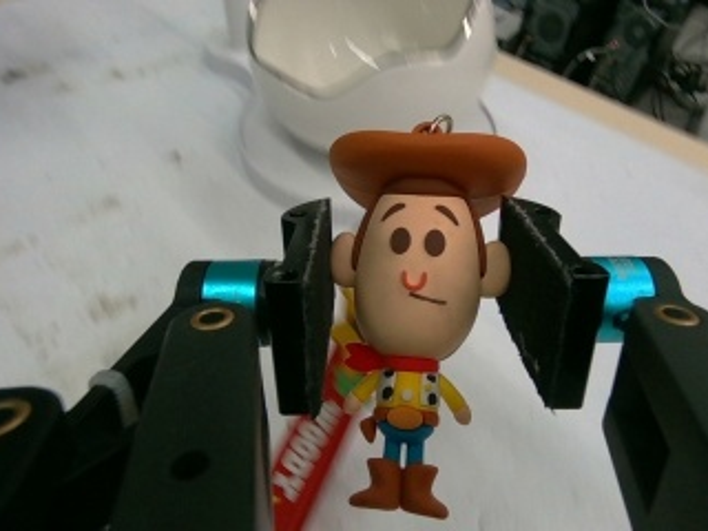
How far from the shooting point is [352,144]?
0.111 m

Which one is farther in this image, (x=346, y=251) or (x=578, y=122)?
(x=578, y=122)

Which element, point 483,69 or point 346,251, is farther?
point 483,69

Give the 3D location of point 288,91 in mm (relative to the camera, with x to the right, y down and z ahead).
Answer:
(-31, -84, 235)

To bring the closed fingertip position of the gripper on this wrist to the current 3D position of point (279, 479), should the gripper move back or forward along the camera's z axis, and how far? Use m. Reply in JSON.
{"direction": "forward", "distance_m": 0.065}

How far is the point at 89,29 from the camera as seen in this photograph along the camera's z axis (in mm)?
421

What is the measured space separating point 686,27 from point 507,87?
1723mm

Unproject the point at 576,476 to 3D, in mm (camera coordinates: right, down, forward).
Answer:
(86, 82, 182)

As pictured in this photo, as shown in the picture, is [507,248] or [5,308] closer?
[507,248]

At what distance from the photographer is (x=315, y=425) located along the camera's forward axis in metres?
0.192

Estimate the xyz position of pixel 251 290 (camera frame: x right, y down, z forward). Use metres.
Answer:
(-0.018, 0.005, 0.088)

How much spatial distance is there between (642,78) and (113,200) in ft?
5.515

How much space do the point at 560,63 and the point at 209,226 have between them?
145.7cm

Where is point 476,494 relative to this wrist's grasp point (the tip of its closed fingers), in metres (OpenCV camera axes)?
(0.032, 0.079, 0.065)

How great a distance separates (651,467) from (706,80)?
6.783 feet

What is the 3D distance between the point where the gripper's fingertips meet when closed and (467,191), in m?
0.027

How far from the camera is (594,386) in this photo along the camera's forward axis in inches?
8.13

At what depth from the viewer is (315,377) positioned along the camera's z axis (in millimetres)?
90

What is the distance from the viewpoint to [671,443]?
5.9cm

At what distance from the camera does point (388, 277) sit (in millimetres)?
101

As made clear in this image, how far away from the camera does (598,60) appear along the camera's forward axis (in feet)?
4.780

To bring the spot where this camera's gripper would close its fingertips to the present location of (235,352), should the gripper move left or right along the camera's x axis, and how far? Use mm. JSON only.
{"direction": "left", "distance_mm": 31}

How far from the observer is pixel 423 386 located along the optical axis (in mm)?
99

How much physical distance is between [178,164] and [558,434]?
0.258 m

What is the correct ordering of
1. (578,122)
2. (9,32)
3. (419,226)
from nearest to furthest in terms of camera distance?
(419,226) < (578,122) < (9,32)

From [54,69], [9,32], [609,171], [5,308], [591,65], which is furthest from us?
[591,65]

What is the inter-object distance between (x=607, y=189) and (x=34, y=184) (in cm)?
34.7
